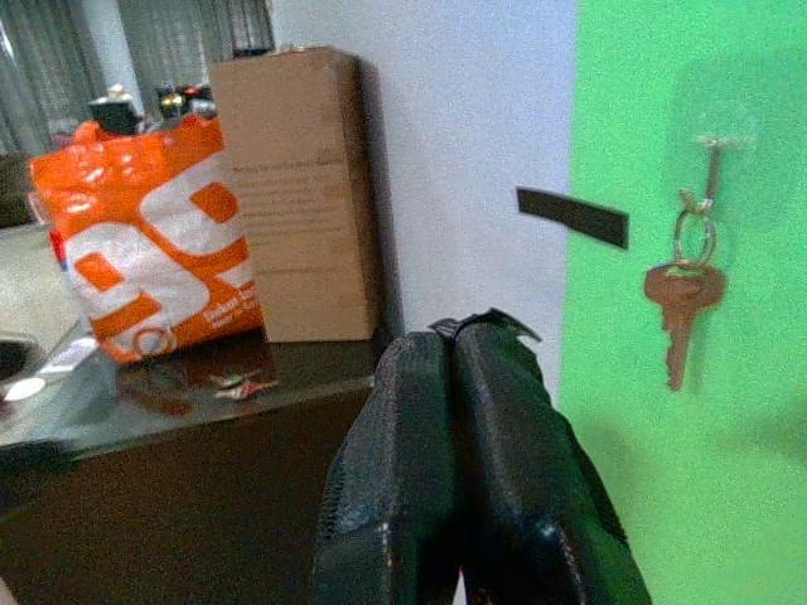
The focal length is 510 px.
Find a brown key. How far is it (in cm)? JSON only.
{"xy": [682, 304], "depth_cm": 20.1}
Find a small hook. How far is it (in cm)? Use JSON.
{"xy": [713, 149], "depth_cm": 18.2}
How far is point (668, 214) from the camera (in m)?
0.207
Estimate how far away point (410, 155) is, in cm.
58.6
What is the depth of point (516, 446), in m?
0.062
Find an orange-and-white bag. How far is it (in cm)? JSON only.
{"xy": [144, 252], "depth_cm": 73.5}
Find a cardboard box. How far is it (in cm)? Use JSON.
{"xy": [295, 188], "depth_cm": 68.6}
